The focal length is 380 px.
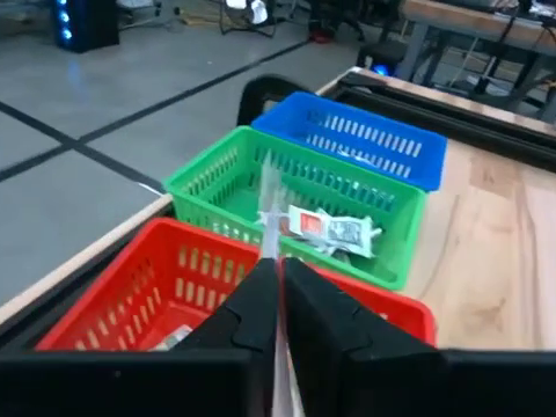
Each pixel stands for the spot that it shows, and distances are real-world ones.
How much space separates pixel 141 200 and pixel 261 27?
300.0 centimetres

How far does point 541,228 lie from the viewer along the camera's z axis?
368 mm

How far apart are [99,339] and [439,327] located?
0.682 feet

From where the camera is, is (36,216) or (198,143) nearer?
(36,216)

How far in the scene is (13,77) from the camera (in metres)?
2.397

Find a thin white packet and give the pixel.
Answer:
(269,220)

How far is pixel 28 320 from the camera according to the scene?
0.186 meters

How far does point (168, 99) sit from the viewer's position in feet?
8.090

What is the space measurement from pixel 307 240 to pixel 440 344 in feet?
0.346

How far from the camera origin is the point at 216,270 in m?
0.204

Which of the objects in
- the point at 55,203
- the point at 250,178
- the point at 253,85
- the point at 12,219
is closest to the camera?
the point at 250,178

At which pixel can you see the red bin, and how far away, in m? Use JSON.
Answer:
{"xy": [163, 289], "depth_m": 0.213}

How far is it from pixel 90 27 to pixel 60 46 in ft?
0.994

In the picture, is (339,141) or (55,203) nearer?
(339,141)

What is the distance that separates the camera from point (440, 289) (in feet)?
0.924

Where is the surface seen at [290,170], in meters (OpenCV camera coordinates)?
(0.009, -0.031, 0.310)

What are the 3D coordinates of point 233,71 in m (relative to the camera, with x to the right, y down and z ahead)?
(-0.372, -1.129, 3.072)

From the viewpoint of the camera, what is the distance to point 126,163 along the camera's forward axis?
5.907 feet

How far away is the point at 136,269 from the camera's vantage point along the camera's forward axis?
18.5 centimetres
